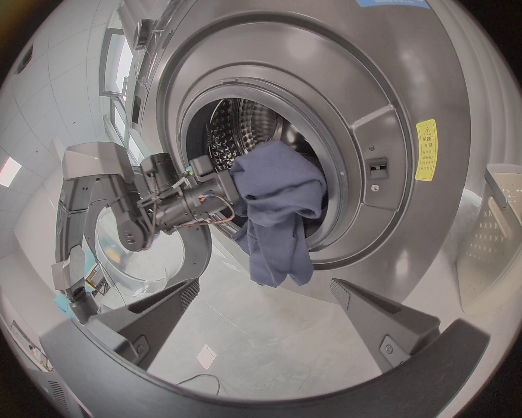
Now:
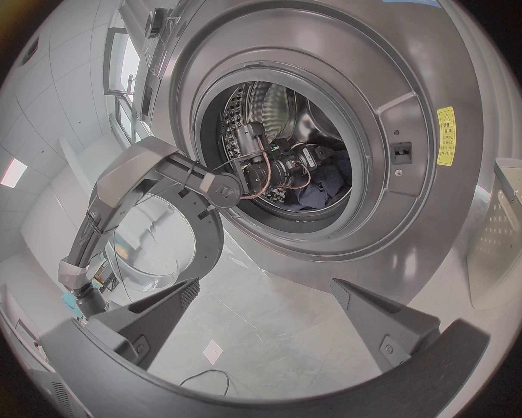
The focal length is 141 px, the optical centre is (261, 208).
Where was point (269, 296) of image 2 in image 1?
[259, 302]
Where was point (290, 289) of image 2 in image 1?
[279, 294]
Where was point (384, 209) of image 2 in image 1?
[362, 223]
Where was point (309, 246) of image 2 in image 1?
hidden
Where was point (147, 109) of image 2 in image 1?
[137, 118]
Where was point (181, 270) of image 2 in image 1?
[170, 277]
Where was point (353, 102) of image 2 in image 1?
[326, 118]
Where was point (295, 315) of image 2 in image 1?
[283, 320]
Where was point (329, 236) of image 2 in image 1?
[311, 246]
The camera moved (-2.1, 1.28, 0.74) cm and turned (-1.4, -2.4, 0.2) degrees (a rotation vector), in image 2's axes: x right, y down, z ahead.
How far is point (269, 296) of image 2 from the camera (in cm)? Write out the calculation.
Match in image 1: (259, 302)
Lens distortion: too large to triangulate
Depth by eye: about 52.5 cm
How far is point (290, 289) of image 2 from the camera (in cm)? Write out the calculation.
Match in image 1: (279, 294)
Lens distortion: too large to triangulate
Depth by eye: about 51.0 cm
